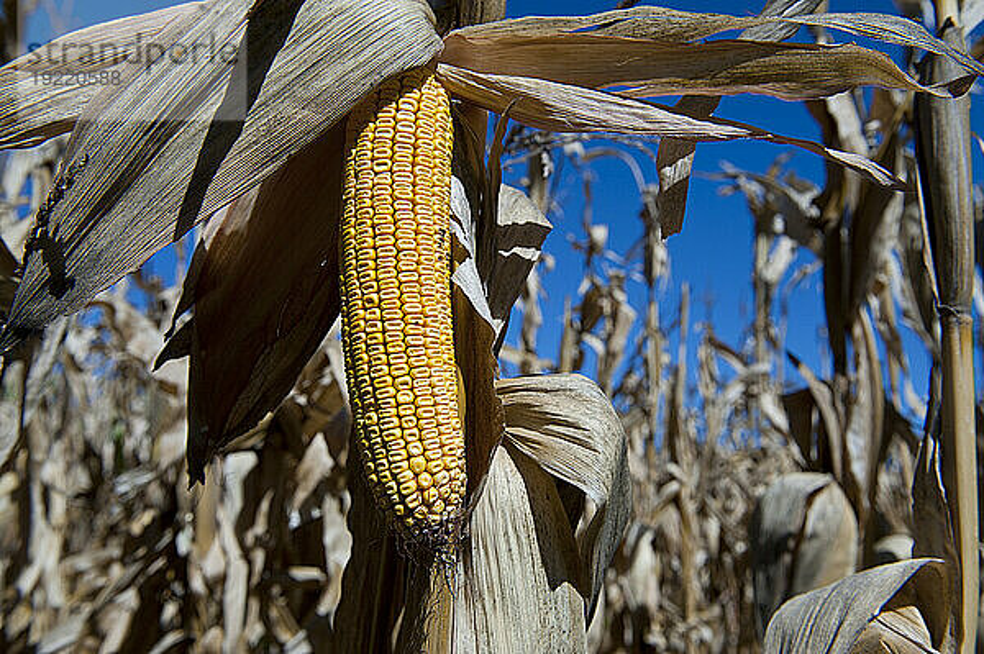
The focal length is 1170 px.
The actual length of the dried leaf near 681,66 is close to 8 inches.
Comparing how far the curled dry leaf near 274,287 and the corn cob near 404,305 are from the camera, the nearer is the corn cob.
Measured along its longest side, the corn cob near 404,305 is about 7 inches.
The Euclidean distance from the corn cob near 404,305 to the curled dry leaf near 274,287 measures 4 inches.
